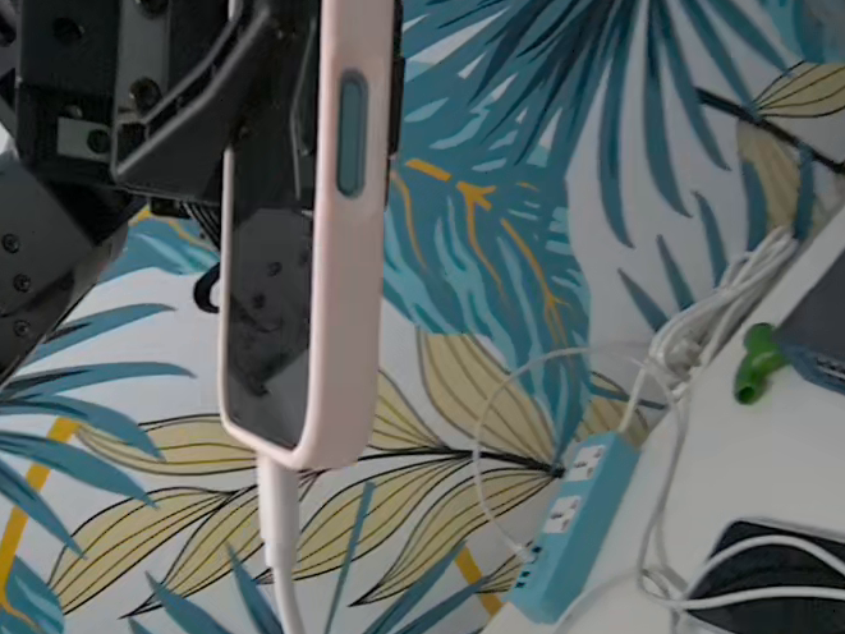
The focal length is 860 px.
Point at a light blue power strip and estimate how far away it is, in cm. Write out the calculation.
Location: (592, 487)
Endpoints: (533, 619), (616, 433)
Size in pixels = √((616 - 533)² + (619 - 433)²) = 204 px
True size ≈ 16.2 cm
Depth = focal length · true size / size in pixels = 860 · 16.2 / 204 = 68.3 cm
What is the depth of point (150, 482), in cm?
74.0
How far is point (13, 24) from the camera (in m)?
0.25
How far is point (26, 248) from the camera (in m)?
0.30
